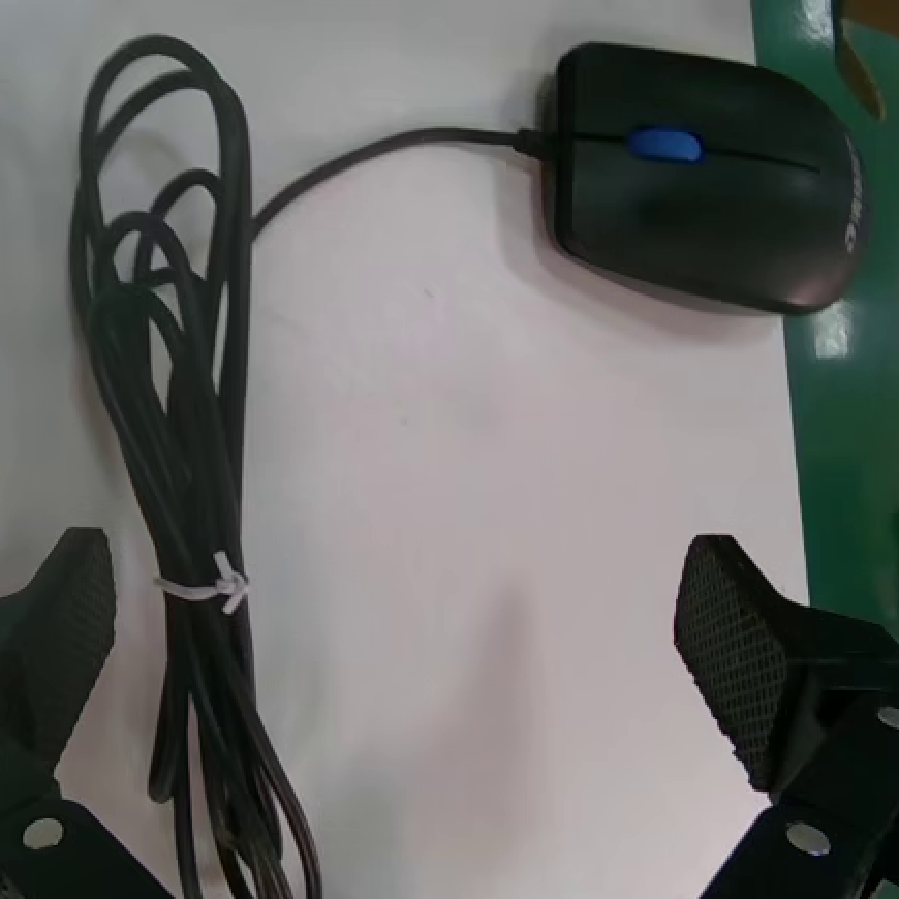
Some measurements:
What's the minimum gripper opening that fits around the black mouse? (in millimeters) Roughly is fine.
59mm
